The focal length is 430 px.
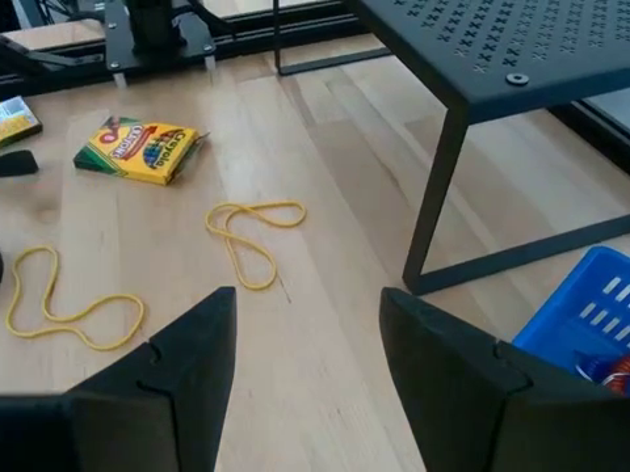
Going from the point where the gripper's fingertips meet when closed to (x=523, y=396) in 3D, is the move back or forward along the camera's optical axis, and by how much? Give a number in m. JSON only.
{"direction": "back", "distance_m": 0.048}

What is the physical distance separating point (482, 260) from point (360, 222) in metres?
0.094

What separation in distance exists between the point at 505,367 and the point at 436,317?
0.067 feet

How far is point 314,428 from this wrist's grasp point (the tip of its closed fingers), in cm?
16.4

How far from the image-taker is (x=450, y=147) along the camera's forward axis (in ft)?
0.695

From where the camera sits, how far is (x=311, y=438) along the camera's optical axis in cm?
24.2

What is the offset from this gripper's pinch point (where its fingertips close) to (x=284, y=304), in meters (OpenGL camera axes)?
(-0.022, -0.030, -0.187)

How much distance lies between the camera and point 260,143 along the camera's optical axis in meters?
0.410

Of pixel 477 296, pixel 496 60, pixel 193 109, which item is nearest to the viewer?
pixel 496 60

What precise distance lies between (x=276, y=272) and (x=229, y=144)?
158 millimetres

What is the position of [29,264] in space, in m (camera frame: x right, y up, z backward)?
(-0.222, -0.022, -0.312)

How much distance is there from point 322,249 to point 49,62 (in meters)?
0.391

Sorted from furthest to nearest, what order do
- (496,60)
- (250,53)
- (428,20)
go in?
(250,53) → (428,20) → (496,60)

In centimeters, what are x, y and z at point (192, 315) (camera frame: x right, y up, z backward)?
(-2.5, -1.6, -8.3)

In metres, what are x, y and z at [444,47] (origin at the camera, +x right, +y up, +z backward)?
(0.064, 0.093, -0.218)

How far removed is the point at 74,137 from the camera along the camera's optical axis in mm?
414

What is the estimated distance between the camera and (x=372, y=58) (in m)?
0.515

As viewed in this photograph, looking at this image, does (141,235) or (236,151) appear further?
(236,151)

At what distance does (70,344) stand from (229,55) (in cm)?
38.5

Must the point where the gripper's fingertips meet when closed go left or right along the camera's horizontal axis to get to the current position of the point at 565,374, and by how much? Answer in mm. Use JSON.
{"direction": "right", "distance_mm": 39}

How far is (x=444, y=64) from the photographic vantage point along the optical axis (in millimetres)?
207

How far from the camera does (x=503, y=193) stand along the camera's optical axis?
37.3 centimetres

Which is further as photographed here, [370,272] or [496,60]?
[370,272]

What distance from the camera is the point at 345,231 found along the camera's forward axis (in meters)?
0.342

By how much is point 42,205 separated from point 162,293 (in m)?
0.155

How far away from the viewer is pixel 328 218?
35.0cm

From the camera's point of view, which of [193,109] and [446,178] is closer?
[446,178]
